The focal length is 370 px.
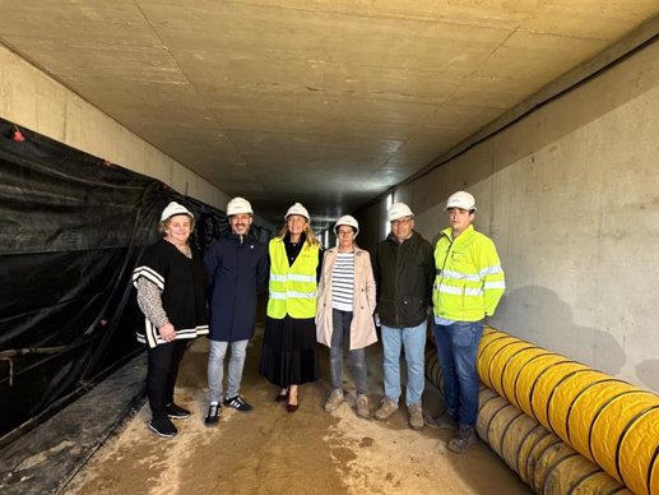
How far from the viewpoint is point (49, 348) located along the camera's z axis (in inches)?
98.7

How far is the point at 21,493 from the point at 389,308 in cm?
224

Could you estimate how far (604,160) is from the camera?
2106mm

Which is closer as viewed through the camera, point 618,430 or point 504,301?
point 618,430

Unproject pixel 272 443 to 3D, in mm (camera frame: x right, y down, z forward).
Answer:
(-370, 1266, 2427)

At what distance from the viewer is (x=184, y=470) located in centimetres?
214

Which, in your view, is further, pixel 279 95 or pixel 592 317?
pixel 279 95

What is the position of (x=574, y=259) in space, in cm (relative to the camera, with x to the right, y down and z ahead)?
(153, 8, 230)

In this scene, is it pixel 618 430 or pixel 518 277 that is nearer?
pixel 618 430

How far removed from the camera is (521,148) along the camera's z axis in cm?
298

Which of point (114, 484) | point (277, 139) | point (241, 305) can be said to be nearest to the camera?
point (114, 484)

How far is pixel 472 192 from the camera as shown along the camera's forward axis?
12.7 ft

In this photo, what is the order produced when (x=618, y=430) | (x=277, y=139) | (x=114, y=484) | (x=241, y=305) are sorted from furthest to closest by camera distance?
(x=277, y=139)
(x=241, y=305)
(x=114, y=484)
(x=618, y=430)

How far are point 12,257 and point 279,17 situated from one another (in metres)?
1.99

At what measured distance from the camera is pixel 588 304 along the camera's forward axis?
216cm

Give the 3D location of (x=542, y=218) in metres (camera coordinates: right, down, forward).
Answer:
(1.53, -0.21, 2.66)

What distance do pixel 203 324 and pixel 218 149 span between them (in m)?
2.89

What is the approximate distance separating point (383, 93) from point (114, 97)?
86.9 inches

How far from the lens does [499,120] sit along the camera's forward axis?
3.30m

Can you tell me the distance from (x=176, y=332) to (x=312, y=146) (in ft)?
9.22

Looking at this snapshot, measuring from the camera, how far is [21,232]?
7.20ft

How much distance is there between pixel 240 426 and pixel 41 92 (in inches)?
107

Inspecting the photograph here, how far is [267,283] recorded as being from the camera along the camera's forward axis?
288cm
